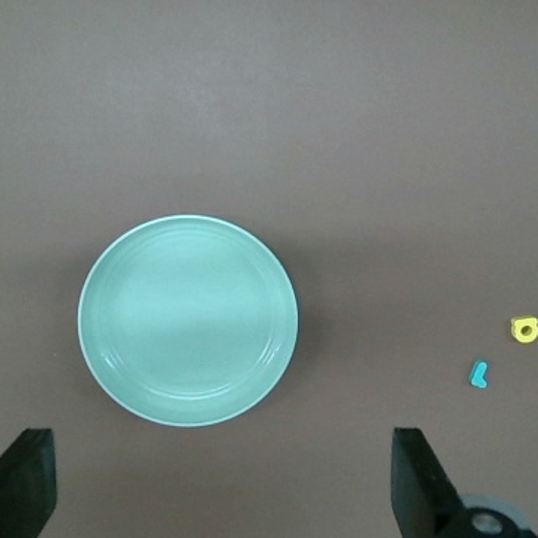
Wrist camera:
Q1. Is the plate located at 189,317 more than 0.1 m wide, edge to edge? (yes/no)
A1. yes

